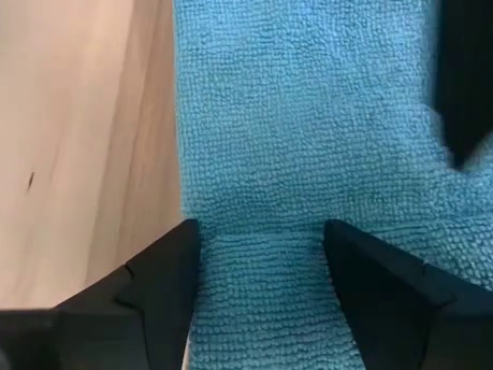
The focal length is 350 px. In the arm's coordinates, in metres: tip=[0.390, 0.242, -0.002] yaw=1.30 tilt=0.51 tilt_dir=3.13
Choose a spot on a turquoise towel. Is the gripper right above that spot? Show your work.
Turquoise towel: pixel (310, 148)
Going straight down, the gripper lands at: (274, 237)
Error right in the picture: about 0.012 m
Error up in the picture: about 0.028 m
Picture right, in the arm's axes = (cos(yaw), sin(yaw)) = (cos(1.30), sin(1.30)) = (0.267, 0.964)
Picture up, in the arm's axes = (-sin(yaw), cos(yaw)) = (-0.964, 0.267)
Move = error right * picture right + error up * picture up = 0.012 * (0.267, 0.964) + 0.028 * (-0.964, 0.267) = (-0.024, 0.019) m
Target = tip + move = (0.390, 0.242) + (-0.024, 0.019) = (0.366, 0.261) m
Length of the move = sqrt((-0.024)^2 + 0.019^2) = 0.031 m
Lined up (within 0.02 m)? 0.031 >= 0.02, so no
